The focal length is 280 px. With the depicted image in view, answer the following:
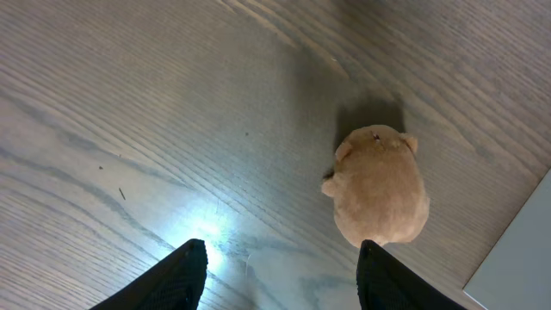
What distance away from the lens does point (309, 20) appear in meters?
0.292

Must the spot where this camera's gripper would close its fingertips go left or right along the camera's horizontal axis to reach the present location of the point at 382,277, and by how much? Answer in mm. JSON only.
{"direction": "right", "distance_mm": 28}

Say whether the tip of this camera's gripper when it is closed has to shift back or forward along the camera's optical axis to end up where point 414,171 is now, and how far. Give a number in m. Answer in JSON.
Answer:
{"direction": "forward", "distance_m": 0.128}

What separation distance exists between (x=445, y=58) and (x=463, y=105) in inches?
2.13

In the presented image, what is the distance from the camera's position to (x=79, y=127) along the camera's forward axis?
0.945 ft

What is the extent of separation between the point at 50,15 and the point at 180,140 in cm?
18.2

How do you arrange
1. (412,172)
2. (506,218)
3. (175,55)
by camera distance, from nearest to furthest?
(412,172)
(175,55)
(506,218)

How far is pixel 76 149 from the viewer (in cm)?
28.9

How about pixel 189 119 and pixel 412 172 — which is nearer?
pixel 412 172

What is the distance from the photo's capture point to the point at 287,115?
0.295 m

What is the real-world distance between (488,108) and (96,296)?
472 mm

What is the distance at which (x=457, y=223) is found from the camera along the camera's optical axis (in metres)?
0.308

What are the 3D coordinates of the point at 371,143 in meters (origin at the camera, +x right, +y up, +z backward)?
(0.079, 0.010, -0.236)

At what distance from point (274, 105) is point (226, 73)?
0.059 meters

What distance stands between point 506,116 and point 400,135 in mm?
158

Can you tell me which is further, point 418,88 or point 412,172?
point 418,88

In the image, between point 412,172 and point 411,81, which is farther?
point 411,81

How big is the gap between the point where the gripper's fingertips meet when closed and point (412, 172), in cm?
16.8

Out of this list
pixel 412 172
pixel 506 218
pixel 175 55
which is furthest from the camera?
pixel 506 218

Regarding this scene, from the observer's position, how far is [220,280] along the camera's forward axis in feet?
0.990

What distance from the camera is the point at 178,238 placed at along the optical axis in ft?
0.977

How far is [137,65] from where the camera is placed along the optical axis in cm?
28.7

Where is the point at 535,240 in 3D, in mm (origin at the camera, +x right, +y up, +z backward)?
(287, -95, -308)

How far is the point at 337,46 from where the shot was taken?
29.4cm

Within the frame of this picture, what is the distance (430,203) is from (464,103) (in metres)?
0.115

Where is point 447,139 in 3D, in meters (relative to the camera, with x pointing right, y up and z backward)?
(0.184, 0.018, -0.303)

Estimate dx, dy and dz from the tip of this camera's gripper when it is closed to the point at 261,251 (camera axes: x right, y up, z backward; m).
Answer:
(-0.017, -0.070, -0.206)
